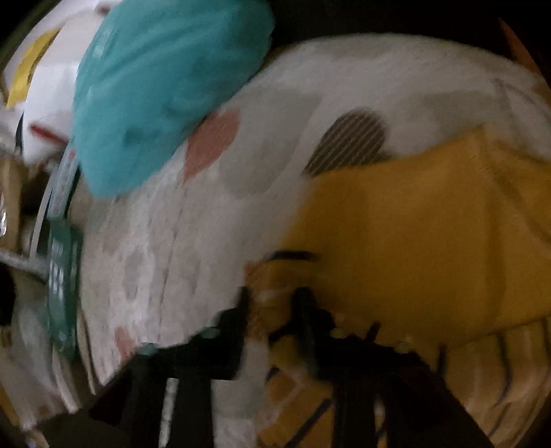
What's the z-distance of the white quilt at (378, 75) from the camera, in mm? The camera is 123 mm from the white quilt at (378, 75).
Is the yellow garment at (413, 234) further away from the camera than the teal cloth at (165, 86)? no
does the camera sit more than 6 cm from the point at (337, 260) yes
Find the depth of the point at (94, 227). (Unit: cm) 33 cm from the camera.
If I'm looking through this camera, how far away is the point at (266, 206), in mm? The point at (266, 206) sits about 155 mm away.
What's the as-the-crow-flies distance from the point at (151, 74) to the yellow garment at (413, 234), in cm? About 26 cm.
